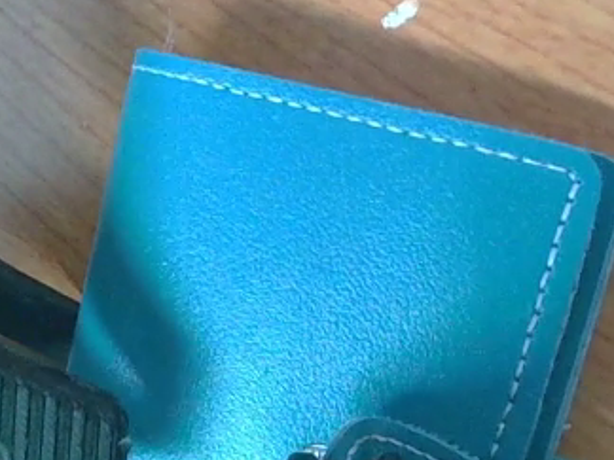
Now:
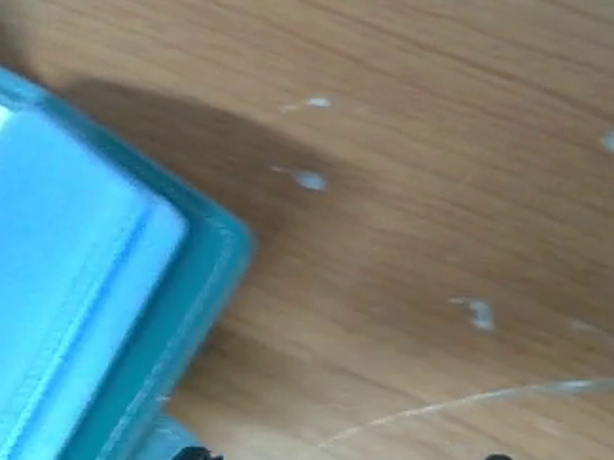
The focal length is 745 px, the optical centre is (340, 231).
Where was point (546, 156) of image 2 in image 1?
out of view
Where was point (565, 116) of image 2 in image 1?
out of view
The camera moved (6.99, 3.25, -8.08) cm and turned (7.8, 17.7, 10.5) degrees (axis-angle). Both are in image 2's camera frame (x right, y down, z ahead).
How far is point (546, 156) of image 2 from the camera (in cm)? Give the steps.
Same point in image 1: out of view, so can't triangulate
Estimated depth ≈ 16.0 cm
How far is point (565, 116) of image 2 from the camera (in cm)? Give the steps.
Same point in image 1: out of view, so can't triangulate
Estimated depth ≈ 15.9 cm
